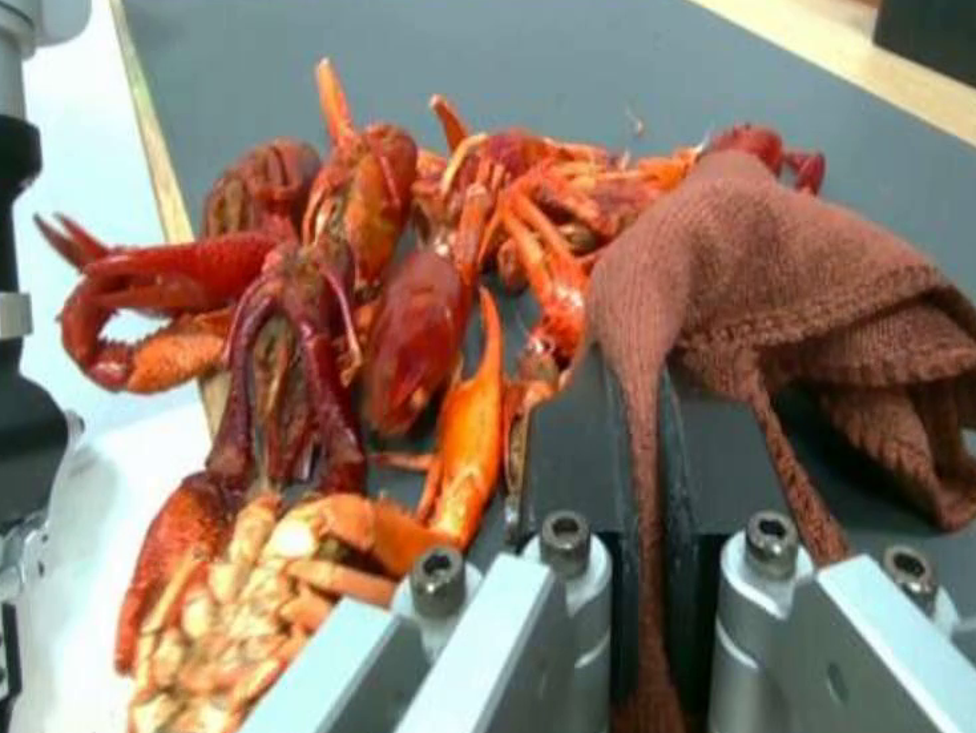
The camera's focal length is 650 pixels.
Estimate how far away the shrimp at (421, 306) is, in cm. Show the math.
True span ≈ 2.4 cm
Endpoints: (381, 296), (467, 318)
Apparent span = √((467 − 381)² + (318 − 296)²) = 89 px
Depth = focal length × true span / apparent span = 650 × 2.4 / 89 = 17.5 cm
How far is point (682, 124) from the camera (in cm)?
35.1
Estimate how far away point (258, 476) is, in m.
0.160
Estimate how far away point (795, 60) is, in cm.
46.1
